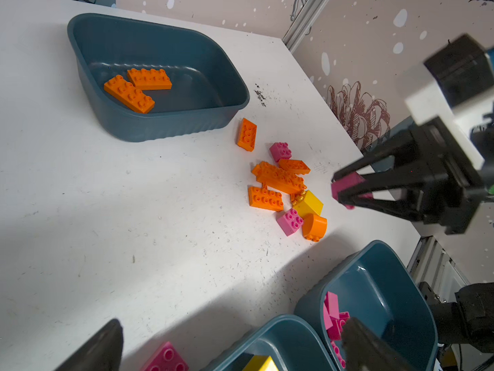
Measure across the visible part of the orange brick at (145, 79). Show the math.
True span: about 6.3 cm
Edge pixels: (129, 79), (169, 79)
Apparent span = 169 - 129 = 40 px
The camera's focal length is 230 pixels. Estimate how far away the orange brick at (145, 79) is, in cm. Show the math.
Distance from the camera = focal length * true span / apparent span = 230 * 6.3 / 40 = 36.2 cm
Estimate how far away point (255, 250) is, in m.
0.339
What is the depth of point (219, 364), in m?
0.191
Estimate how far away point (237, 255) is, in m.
0.321
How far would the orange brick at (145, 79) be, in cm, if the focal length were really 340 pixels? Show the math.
Distance from the camera = focal length * true span / apparent span = 340 * 6.3 / 40 = 53.5 cm
